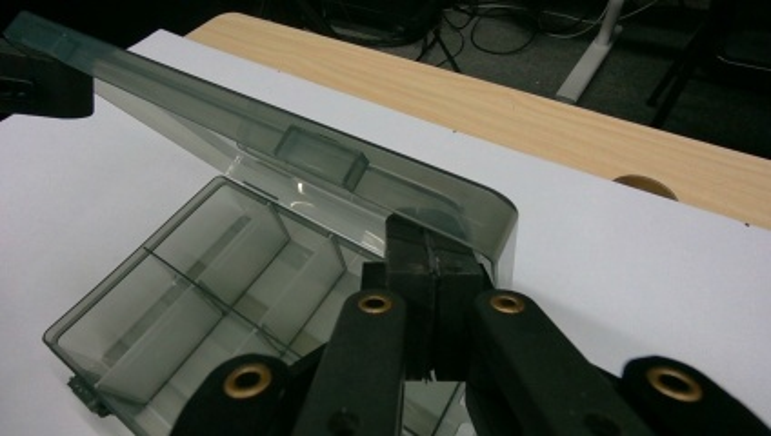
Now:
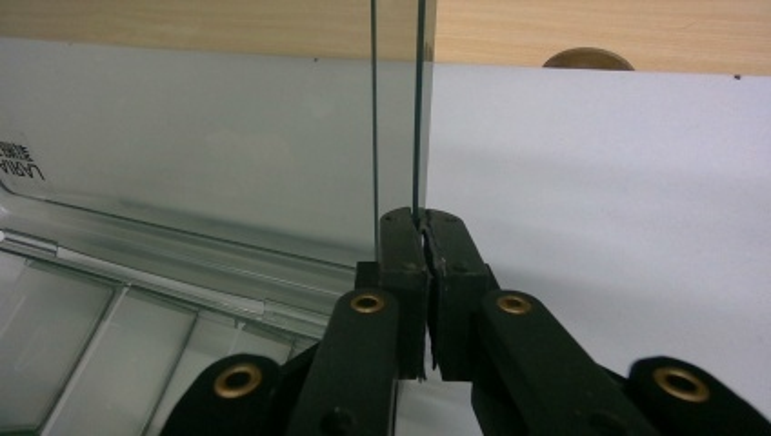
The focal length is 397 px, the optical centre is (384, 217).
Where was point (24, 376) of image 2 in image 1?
[233, 275]
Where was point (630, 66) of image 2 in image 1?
[675, 197]
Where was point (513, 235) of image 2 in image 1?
[570, 283]
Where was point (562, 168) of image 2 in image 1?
[613, 250]
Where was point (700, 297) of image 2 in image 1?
[690, 355]
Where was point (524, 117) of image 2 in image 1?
[593, 210]
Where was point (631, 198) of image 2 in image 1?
[657, 282]
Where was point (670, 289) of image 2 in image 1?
[670, 345]
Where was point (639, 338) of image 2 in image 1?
hidden
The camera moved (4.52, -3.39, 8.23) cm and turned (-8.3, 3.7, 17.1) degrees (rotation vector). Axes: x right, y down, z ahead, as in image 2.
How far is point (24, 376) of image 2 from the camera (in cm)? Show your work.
Match in image 1: (233, 275)
Lens distortion: small
Without the rotation = (233, 275) rotated by (8.3, -3.7, -17.1) degrees = (222, 264)
Parallax in x = 222 - 24 = 198 px
Pixels from centre = 222 - 384 = -162 px
Depth = (focal length · move right - pixels from centre · move ahead) / parallax = (397 · 4.52 - (-162) · 8.23) / 198 = (1794.44 - (-1333.26)) / 198 = 3127.7 / 198 = 15.8 cm
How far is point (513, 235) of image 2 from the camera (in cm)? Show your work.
Match in image 1: (570, 283)
Lens distortion: small
Without the rotation = (570, 283) rotated by (8.3, -3.7, -17.1) degrees = (542, 173)
Parallax in y = 173 - 235 = -62 px
Pixels from centre = 173 - 217 = -44 px
Depth = (focal length · move down - pixels from centre · move ahead) / parallax = (397 · (-3.39) - (-44) · 8.23) / (-62) = (-1345.83 - (-362.12)) / (-62) = -983.71 / (-62) = 15.9 cm
